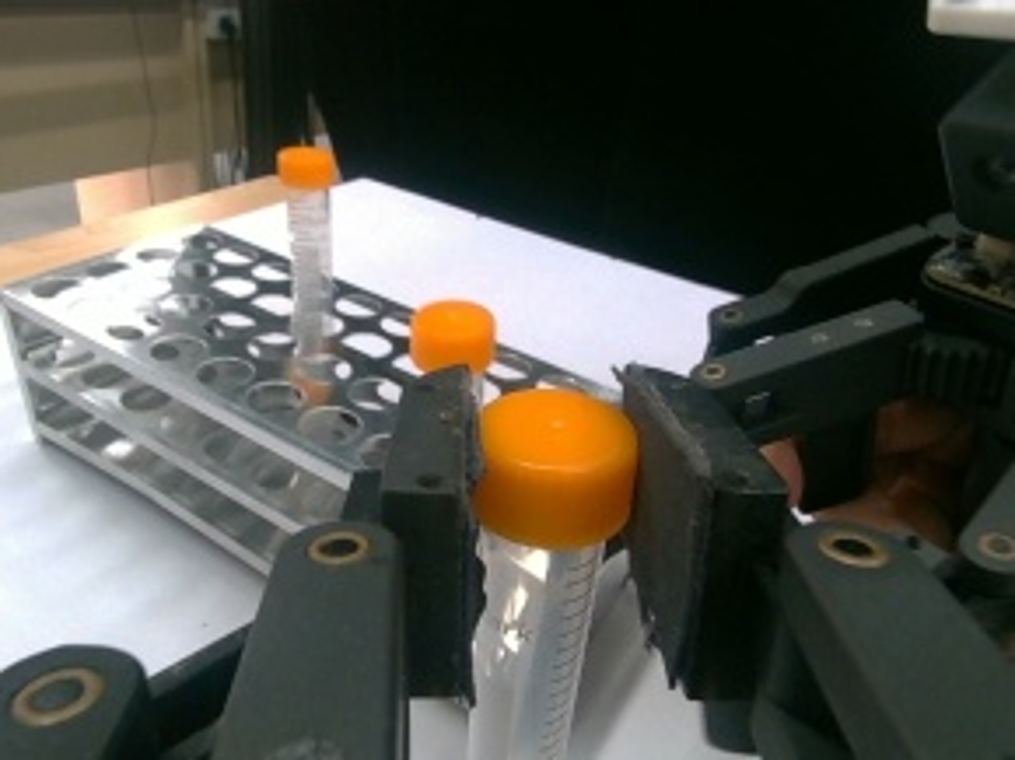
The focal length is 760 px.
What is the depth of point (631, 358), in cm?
45.1
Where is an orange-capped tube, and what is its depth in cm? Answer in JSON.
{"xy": [554, 495], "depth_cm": 9.1}
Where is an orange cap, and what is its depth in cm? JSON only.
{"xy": [449, 323], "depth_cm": 18.3}
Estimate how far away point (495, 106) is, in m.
1.25
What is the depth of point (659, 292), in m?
0.54
